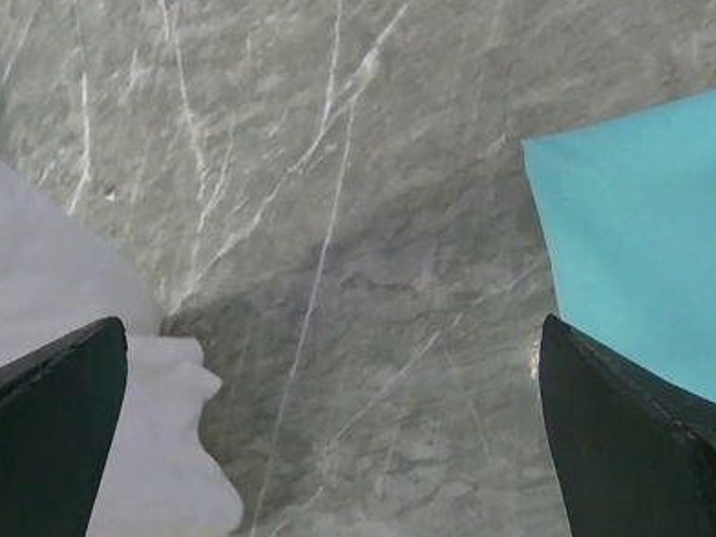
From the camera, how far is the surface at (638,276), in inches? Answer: approximately 11.2 inches
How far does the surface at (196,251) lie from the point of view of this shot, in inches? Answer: approximately 18.7 inches
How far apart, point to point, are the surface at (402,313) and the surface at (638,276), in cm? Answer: approximately 13.1 centimeters
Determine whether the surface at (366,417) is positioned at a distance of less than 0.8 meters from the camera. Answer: yes
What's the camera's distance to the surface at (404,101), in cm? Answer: approximately 40.6 centimeters
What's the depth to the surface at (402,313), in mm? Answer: approximately 381 millimeters
